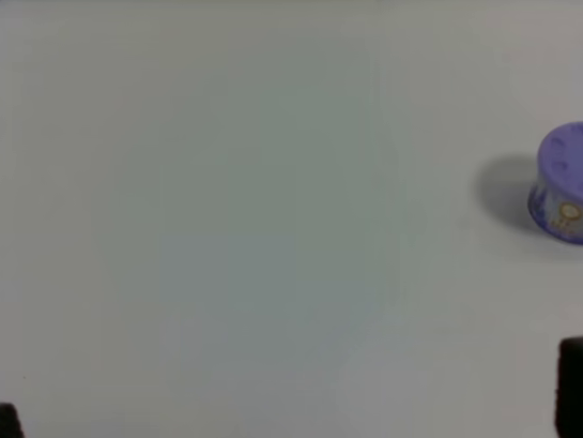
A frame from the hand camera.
Query: Camera-to-point at (154, 60) range?
[A] 853 mm [B] 587 mm
Result: [B]
Query: Camera-to-point at (83, 316) range?
[A] 1475 mm [B] 627 mm [C] 962 mm [D] 409 mm
Result: [D]
Query: Camera-to-point at (120, 172) range?
[A] 493 mm [B] 260 mm
Result: [A]
Query: Camera-to-point at (448, 387) range?
[A] 3581 mm [B] 374 mm [C] 794 mm [D] 1686 mm
Result: [B]
Query: Camera-to-point at (308, 271) range?
[A] 430 mm [B] 1429 mm [C] 641 mm [D] 957 mm
Result: [A]
Query: Camera-to-point at (461, 222) range?
[A] 289 mm [B] 183 mm [C] 457 mm
Result: [C]
